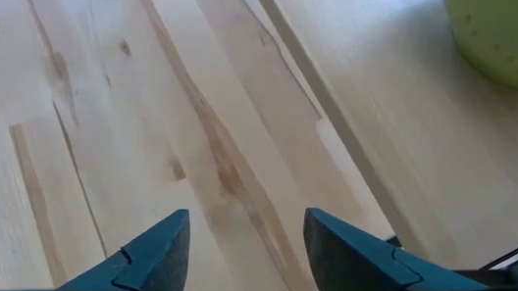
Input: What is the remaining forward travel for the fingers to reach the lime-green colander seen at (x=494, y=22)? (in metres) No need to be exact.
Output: 0.03 m.
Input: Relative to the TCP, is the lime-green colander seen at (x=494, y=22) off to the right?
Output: Yes.
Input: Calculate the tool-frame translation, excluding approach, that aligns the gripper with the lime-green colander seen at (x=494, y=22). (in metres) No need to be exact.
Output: 0.09 m to the right and 0.07 m up.
